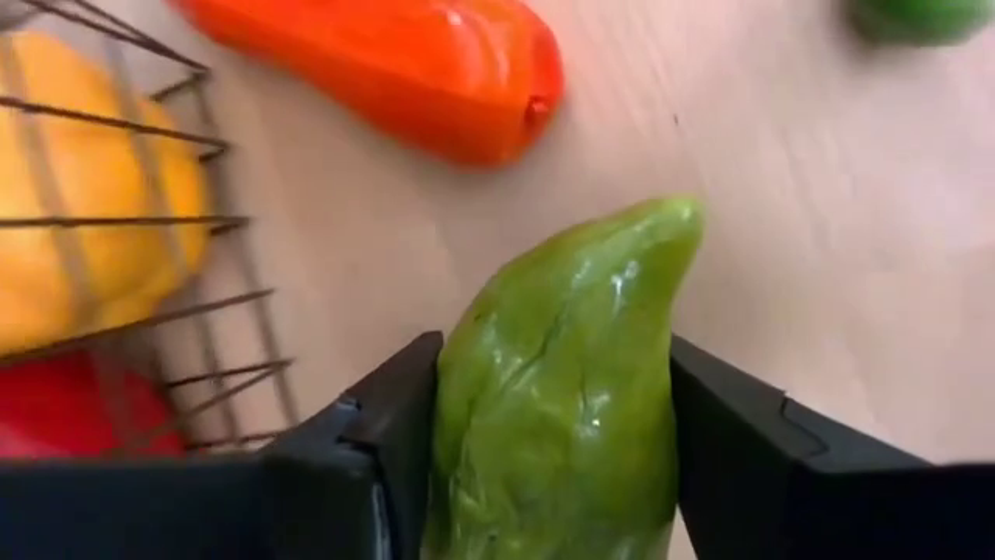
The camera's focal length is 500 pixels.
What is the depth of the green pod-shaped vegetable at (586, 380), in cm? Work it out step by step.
Actual size ≈ 3.8 cm
Endpoints: (438, 366), (669, 388)
Size in the image = √((669 − 438)² + (388 − 366)²) = 232 px
Depth = focal length × actual size / size in the image = 500 × 3.8 / 232 = 8.2 cm
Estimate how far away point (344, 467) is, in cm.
5.5
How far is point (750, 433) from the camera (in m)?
0.067
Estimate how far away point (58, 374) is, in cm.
14.7
